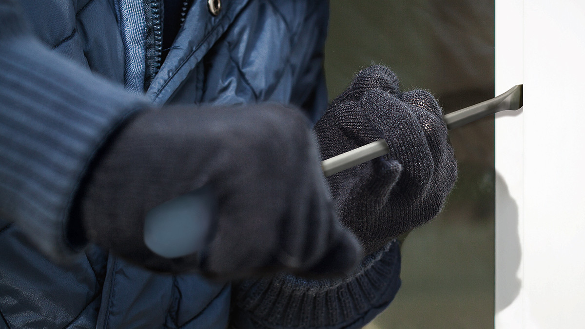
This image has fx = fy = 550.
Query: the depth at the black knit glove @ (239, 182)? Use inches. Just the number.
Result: 10.4
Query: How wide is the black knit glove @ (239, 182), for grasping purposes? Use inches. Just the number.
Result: 3.2
